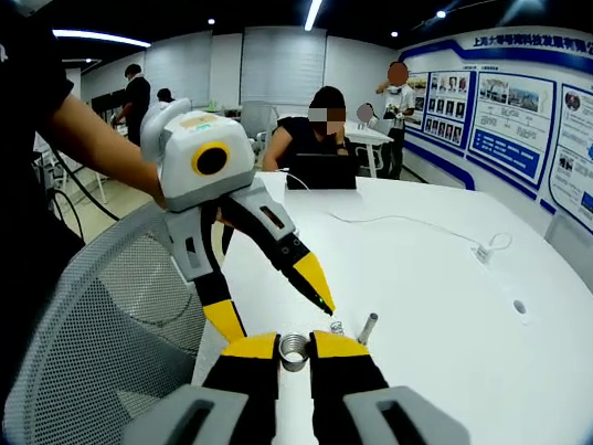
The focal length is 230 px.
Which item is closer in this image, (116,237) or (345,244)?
(116,237)

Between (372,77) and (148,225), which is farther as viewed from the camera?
(372,77)

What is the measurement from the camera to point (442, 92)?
97.81 inches

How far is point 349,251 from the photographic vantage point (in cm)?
45.3

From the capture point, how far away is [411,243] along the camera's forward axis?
1.591 feet

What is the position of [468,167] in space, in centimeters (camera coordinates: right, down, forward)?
(210.5, -68.0, 222.0)

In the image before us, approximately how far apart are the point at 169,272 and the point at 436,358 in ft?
1.315

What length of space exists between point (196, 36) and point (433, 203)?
508.3 centimetres

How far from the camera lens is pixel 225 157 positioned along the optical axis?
153 millimetres

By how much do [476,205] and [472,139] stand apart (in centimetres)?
214.7

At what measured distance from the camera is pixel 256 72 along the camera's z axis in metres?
3.783

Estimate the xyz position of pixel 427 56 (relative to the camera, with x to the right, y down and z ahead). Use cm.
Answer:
(211.5, -267.8, 259.0)

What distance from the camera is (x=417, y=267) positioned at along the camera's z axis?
1.348 ft

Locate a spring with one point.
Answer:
(293, 353)

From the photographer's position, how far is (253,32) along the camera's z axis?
11.004ft

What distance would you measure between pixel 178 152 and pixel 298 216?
1.451 feet

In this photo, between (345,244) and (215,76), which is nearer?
(345,244)

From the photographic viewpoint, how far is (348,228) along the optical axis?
532 mm
